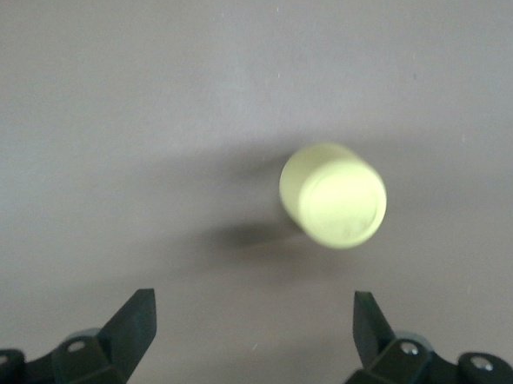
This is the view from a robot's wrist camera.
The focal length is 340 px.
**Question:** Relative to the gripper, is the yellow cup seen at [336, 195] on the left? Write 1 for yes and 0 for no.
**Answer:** 0

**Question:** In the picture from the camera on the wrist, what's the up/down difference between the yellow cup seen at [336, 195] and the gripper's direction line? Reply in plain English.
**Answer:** Jog 43mm up.

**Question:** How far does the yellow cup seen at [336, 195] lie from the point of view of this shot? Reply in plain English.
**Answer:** The yellow cup seen at [336, 195] sits about 207mm away.

